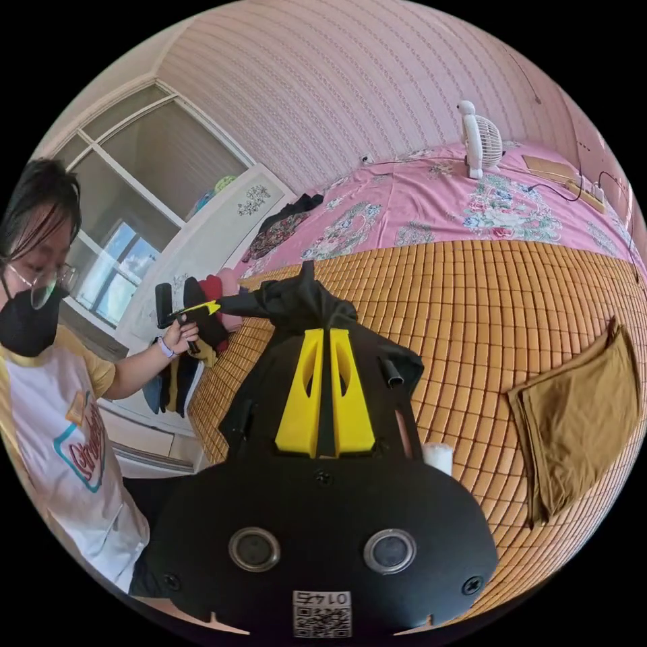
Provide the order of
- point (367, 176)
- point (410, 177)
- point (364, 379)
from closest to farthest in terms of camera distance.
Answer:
point (364, 379) → point (410, 177) → point (367, 176)

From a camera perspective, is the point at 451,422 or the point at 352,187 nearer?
the point at 451,422

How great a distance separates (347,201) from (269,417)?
3.427 feet

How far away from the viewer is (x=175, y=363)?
68.5 cm

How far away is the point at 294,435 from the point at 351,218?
2.752ft

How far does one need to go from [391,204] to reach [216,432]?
40.31 inches

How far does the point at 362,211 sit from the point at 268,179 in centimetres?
118.2

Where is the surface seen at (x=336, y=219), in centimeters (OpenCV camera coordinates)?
(5.3, -50.7, 78.9)

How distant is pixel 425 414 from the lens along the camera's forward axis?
250 mm

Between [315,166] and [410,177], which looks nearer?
[410,177]

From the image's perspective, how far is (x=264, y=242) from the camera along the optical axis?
1.099 meters

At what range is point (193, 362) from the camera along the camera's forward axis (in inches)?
29.52

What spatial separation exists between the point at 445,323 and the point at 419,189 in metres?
0.599

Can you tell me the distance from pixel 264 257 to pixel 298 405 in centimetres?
112.3

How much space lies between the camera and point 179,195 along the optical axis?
0.959 meters

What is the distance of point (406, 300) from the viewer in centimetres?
37.1

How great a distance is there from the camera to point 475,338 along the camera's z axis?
0.255 meters

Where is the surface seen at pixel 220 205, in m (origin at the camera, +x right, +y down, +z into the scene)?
(-0.783, -0.928, 1.114)

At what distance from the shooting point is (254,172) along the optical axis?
121.1cm

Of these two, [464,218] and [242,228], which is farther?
[242,228]

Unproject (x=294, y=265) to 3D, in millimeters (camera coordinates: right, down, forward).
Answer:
(-130, -268, 761)

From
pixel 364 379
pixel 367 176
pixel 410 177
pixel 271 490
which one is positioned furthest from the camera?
pixel 367 176

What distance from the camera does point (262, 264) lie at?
1.006 meters
